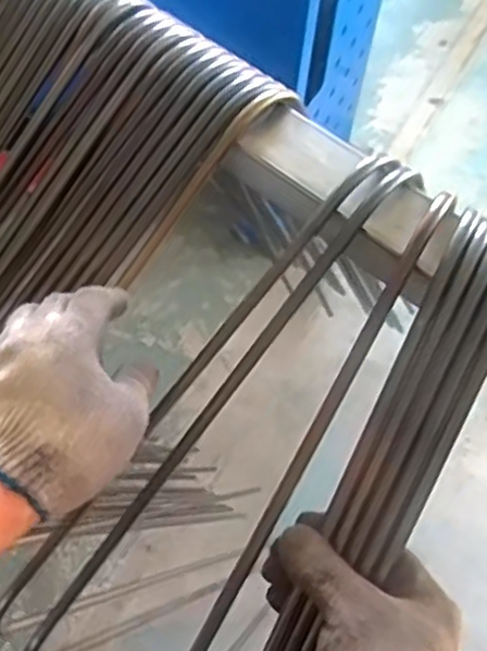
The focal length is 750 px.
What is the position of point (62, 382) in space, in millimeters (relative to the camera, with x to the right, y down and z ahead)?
(-104, 33, 416)

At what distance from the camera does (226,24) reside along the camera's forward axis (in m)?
1.432

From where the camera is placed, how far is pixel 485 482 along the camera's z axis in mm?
1778

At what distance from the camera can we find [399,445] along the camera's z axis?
1.545ft

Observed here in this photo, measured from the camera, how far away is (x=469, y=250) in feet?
1.572

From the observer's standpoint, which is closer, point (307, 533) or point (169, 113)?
point (307, 533)

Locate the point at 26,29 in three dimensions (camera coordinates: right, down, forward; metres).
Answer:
(-0.179, -0.240, 0.609)

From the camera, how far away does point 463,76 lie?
2375 millimetres

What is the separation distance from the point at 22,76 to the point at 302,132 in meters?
0.237

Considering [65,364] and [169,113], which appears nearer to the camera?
[65,364]

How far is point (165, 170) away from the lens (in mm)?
550

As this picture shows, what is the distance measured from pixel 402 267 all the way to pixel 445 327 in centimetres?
4.5

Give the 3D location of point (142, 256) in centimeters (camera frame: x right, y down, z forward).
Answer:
(-7.6, -5.0, 54.7)

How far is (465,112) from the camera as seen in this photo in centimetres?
229.4

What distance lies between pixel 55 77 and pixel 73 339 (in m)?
0.261

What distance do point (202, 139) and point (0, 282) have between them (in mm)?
188

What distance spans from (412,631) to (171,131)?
0.369 metres

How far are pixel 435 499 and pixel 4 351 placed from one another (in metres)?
1.519

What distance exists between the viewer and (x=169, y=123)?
0.557 meters

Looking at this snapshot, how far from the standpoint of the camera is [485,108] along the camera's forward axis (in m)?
2.315
